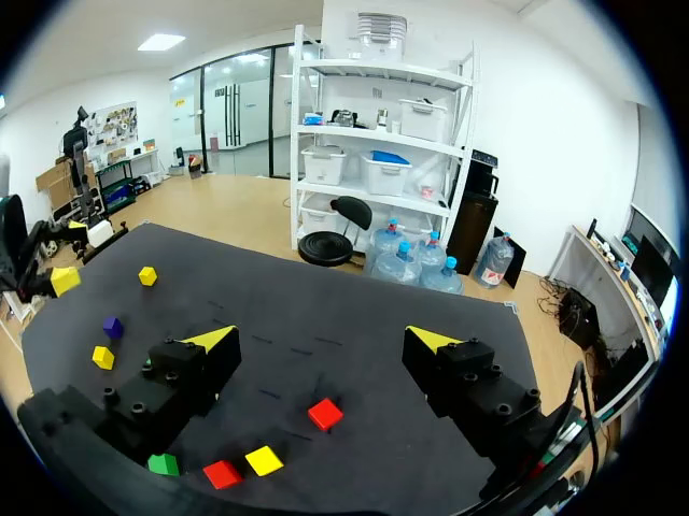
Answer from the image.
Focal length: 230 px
Query: What's the depth to the point at [455, 161]?
A: 1.50 m
B: 6.90 m
C: 2.49 m
D: 4.15 m
Result: A
Query: Quick one: the point at [309, 102] or the point at [311, 128], which is farther out from the camera?
A: the point at [309, 102]
B: the point at [311, 128]
Result: A
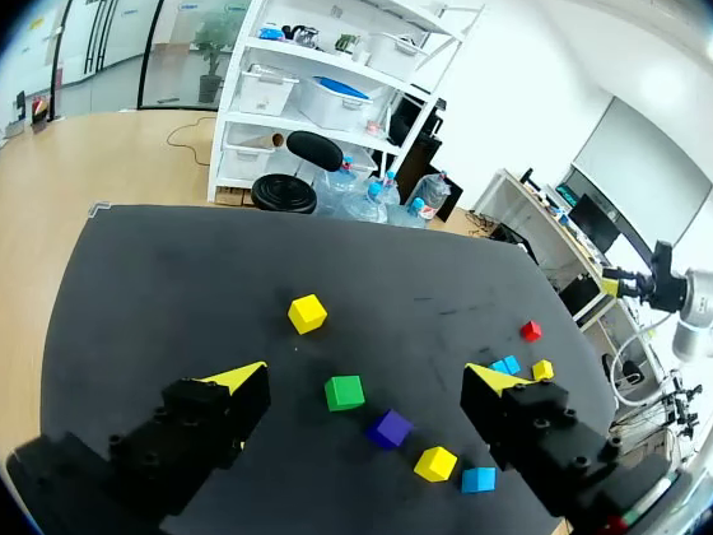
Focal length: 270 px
Query: What's the depth to the point at [214, 294]?
A: 0.80 m
B: 0.28 m
C: 0.48 m
D: 1.34 m
Result: B
Query: Quick one: the point at [303, 437] or the point at [240, 254], which is farther out from the camera?
A: the point at [303, 437]
B: the point at [240, 254]
Result: B
